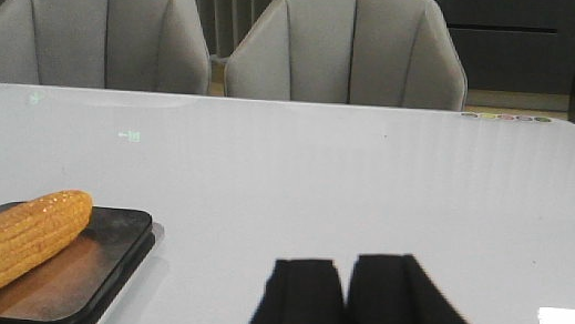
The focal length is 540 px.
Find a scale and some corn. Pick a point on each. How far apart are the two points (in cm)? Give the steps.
Scale: at (41, 320), depth ≈ 33.7 cm
Corn: at (29, 233), depth ≈ 36.8 cm
Offset in the image plane ≈ 5.4 cm
Depth offset = 36.8 - 33.7 = 3.1 cm
Distance = sqrt(offset in the image plane^2 + depth offset^2) = sqrt(5.4^2 + 3.1^2) = 6.2 cm
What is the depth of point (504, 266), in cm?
47.5
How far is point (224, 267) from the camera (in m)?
0.45
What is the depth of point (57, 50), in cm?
115.8
